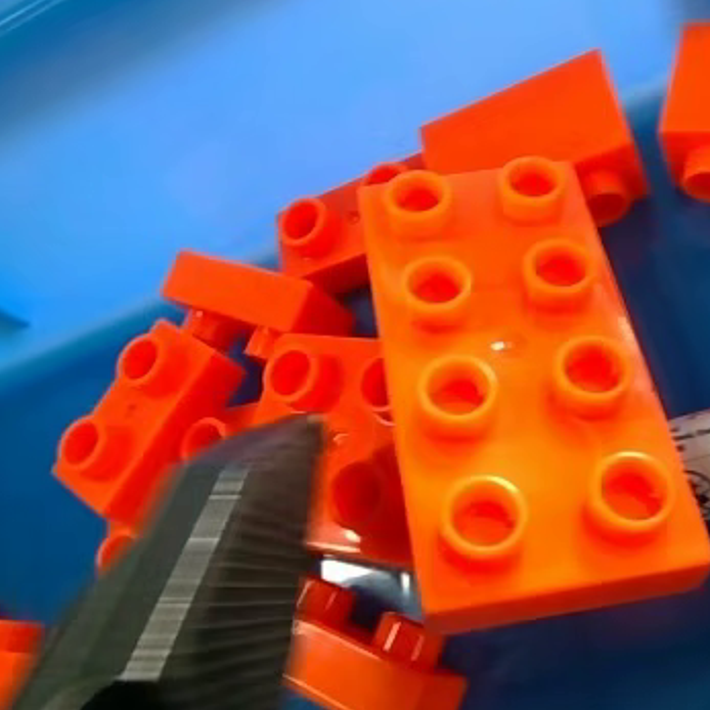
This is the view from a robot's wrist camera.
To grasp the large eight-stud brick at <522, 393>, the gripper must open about 2.9 cm.
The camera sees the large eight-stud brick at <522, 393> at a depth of 9.0 cm.
